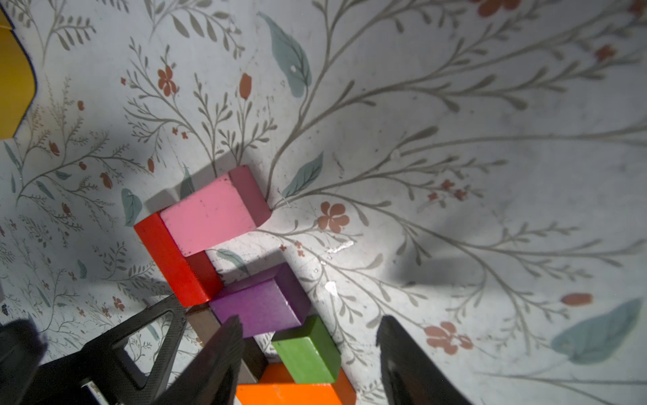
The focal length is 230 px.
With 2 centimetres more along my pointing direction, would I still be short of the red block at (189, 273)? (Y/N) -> Y
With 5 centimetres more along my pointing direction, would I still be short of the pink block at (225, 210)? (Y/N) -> N
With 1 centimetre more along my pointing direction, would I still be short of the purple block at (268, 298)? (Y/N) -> Y
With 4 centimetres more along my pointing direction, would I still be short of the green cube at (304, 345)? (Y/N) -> N
